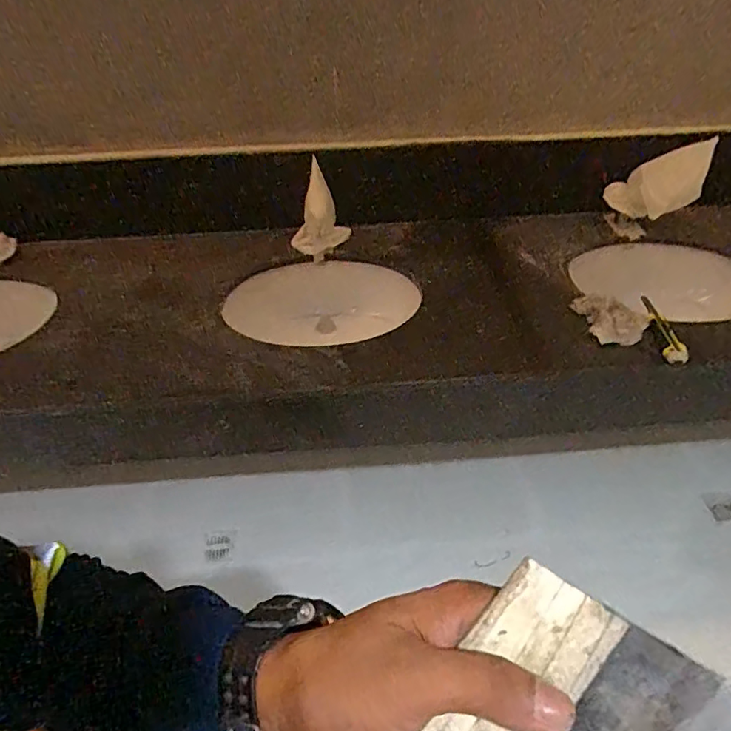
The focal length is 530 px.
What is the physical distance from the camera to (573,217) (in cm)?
137.9

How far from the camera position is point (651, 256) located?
1.373 m

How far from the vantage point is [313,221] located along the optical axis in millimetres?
1279

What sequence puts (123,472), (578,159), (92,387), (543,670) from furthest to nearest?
(578,159), (123,472), (92,387), (543,670)

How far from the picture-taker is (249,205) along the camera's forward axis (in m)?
1.154

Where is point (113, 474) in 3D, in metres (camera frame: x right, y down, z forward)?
(-0.545, 0.236, 1.140)

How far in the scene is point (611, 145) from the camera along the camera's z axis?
126.5 centimetres

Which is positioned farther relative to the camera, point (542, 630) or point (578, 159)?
point (578, 159)

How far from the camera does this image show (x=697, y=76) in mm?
1211

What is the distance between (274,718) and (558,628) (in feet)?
0.402

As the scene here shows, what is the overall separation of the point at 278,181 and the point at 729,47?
1.048 m

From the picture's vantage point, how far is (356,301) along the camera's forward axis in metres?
1.367

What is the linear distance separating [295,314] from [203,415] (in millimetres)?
407

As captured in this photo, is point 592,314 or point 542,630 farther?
point 592,314

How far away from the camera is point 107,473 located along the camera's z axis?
111.9 cm

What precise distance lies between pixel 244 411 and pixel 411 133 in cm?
69.1

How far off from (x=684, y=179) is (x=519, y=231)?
384 mm

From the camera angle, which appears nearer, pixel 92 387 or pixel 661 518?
pixel 92 387

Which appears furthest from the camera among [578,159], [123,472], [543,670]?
[578,159]

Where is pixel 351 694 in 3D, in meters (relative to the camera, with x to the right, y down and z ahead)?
(-0.005, 0.123, 0.198)

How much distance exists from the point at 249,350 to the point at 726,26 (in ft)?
4.030

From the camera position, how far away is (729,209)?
142.7 cm

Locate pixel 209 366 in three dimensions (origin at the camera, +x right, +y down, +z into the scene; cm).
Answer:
(-30.4, 0.2, 102.7)
